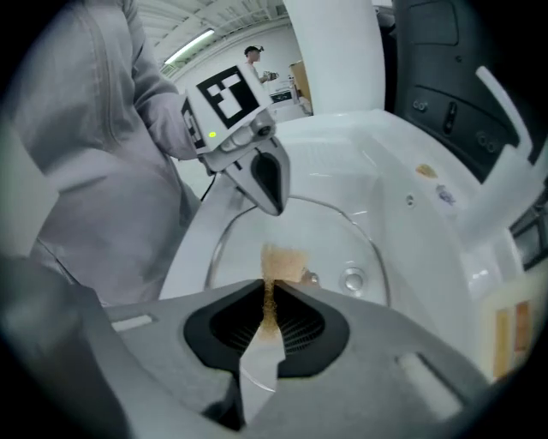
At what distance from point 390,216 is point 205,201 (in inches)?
14.06

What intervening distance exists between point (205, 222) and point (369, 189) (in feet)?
1.119

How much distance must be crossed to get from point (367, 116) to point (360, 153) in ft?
0.514

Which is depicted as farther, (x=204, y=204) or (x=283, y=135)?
(x=283, y=135)

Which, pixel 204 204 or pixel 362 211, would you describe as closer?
pixel 204 204

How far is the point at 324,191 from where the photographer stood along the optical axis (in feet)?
0.911

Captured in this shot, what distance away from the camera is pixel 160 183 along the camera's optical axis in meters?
0.188

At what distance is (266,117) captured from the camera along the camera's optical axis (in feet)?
0.407

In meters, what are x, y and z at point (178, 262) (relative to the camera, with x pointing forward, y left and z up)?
(0.154, 0.132, -0.067)

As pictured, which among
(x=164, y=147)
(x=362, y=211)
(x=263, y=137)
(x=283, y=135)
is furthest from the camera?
(x=283, y=135)

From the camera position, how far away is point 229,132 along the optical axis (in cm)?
10.6

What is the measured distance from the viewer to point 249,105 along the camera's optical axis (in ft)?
0.345

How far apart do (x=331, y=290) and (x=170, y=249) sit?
32.3cm

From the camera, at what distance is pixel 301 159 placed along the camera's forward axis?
30.7 centimetres

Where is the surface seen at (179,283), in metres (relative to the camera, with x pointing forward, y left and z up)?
(0.138, 0.122, -0.090)

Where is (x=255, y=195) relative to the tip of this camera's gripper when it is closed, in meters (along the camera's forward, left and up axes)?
(0.066, 0.015, 0.080)

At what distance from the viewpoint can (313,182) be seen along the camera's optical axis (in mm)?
273

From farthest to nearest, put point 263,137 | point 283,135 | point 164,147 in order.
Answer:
1. point 283,135
2. point 164,147
3. point 263,137

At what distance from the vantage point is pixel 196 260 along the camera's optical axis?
0.160 meters

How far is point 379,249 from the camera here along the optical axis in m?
0.221

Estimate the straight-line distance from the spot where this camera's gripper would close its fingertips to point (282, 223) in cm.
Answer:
20.6

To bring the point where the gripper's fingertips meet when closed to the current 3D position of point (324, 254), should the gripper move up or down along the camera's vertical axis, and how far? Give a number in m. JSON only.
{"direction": "down", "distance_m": 0.031}

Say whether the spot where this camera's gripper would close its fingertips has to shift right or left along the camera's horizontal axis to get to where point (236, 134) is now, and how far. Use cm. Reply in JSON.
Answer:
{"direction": "left", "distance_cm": 3.2}

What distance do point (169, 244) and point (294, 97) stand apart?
99.3cm

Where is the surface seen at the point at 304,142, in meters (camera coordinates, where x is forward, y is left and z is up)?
(0.356, -0.100, 0.222)

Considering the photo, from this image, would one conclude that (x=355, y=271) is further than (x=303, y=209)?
No

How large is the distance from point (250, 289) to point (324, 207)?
260 millimetres
